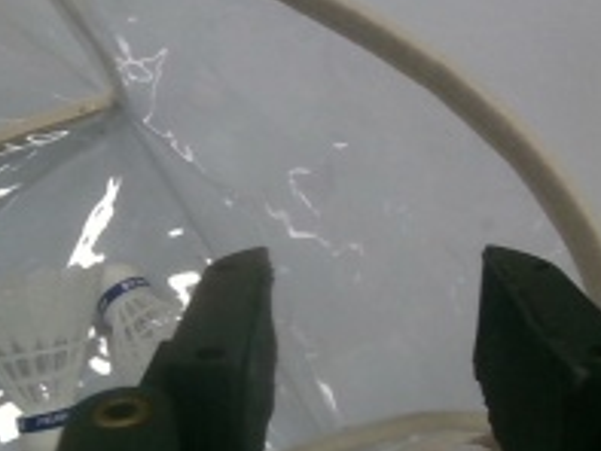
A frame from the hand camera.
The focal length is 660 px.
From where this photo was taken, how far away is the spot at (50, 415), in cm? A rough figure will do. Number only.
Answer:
28
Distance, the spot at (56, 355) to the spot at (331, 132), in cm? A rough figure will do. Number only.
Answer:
20
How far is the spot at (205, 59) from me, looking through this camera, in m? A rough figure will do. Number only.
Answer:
0.38
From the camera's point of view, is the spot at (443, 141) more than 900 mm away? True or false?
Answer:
False
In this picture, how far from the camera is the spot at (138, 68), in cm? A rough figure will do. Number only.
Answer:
37
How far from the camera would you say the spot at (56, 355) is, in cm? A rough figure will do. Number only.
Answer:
29
